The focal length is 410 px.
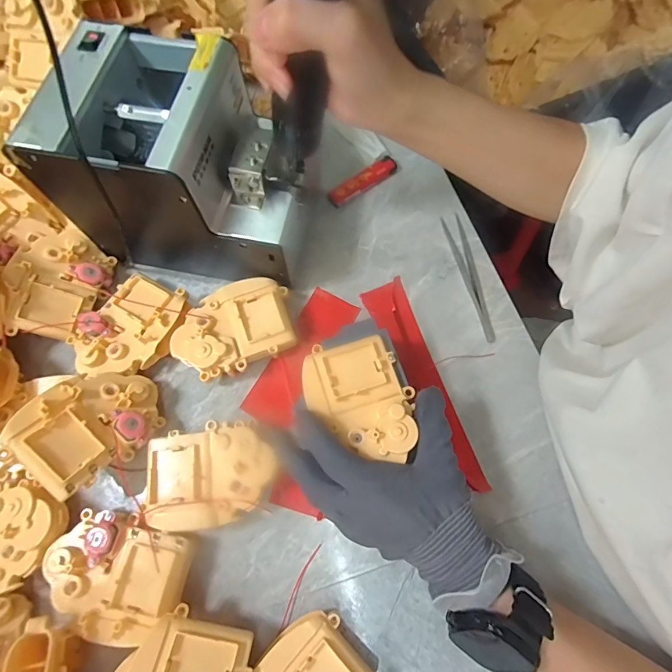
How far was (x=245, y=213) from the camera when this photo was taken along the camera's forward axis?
321mm

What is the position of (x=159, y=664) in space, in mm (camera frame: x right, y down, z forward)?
(-103, 191, 239)

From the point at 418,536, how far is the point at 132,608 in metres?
0.195

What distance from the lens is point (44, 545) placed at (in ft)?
0.946

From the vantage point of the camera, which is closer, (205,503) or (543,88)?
(205,503)

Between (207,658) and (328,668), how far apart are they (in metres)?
0.075

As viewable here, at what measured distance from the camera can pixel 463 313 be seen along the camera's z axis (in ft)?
1.221

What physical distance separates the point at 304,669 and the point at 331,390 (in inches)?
6.85

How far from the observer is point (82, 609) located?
27.3 centimetres

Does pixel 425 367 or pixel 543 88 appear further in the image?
pixel 543 88

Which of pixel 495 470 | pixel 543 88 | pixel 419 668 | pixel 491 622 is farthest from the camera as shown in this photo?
pixel 543 88

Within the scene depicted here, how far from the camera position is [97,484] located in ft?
1.069

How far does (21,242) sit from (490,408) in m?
0.438

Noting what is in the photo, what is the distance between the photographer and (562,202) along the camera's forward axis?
1.026ft

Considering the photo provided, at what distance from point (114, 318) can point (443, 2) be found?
76.2 centimetres

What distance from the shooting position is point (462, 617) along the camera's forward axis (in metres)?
0.250

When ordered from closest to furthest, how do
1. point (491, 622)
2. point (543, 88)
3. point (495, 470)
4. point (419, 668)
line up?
point (491, 622) < point (419, 668) < point (495, 470) < point (543, 88)

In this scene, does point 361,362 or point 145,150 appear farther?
point 145,150

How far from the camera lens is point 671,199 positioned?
0.779 ft

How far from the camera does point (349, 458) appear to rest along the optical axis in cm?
26.9

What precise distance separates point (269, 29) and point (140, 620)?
355 millimetres

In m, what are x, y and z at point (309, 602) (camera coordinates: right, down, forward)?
(-0.020, 0.193, 0.298)

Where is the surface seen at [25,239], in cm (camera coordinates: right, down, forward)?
(-27.9, -8.7, 36.5)
